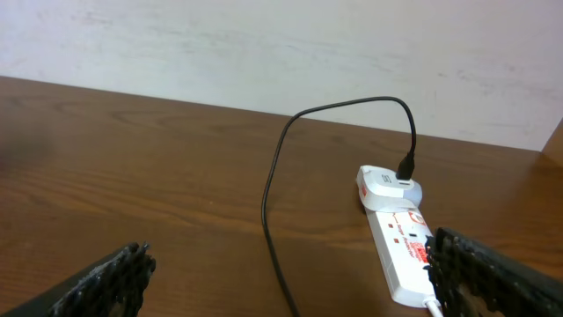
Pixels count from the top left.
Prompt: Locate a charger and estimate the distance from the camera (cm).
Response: (x=383, y=182), 33.5 centimetres

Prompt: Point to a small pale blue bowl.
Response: I can't tell, because I don't see any small pale blue bowl.

